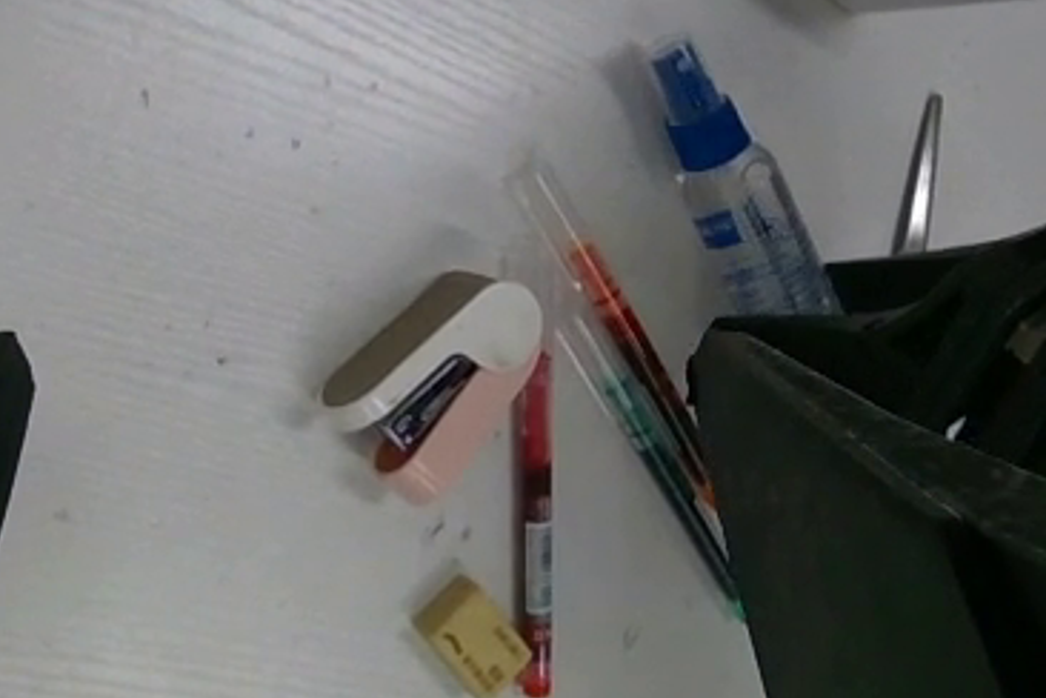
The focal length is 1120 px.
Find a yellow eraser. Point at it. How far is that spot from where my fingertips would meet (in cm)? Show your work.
Where the fingertips would meet: pixel (358, 355), depth ≈ 14.9 cm
Yellow eraser: pixel (461, 625), depth ≈ 33.2 cm
Forward = object depth - fingertip depth = 33.2 - 14.9 = 18.3 cm
Right of the fingertips ≈ 2.3 cm
Down from the fingertips ≈ 10.0 cm
Straight-line distance = √(forward² + right² + down²) = √(18.3² + 2.3² + 10.0²) = 21.0 cm
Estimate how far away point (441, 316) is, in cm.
31.3
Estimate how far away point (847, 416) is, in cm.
10.8
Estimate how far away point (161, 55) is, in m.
0.29
